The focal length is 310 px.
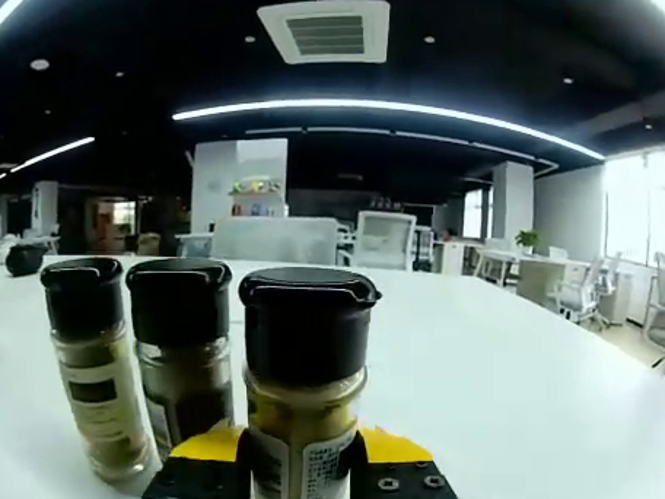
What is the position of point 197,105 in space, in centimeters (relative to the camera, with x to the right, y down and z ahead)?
(-171.6, -197.4, 350.1)

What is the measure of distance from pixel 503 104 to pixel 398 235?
243.2 centimetres

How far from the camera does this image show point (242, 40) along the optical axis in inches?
85.71

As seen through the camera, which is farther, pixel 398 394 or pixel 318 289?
pixel 398 394

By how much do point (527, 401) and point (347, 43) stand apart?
8.854 feet

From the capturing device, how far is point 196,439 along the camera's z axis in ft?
0.26

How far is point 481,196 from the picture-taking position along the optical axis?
584.9 cm

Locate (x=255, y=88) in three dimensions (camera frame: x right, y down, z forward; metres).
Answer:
(-0.834, -1.917, 3.180)

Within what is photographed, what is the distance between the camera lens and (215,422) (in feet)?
0.31

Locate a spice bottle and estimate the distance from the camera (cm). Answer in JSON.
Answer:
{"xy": [305, 401], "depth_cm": 7.8}

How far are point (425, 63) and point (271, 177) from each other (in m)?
2.46

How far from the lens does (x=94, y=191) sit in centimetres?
423.3

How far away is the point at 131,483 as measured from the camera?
0.310 feet

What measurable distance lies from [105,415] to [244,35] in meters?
2.87

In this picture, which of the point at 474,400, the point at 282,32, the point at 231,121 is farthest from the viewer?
the point at 231,121

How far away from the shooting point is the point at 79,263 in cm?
10.1

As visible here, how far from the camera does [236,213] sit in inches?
155.12

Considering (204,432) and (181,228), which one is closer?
(204,432)
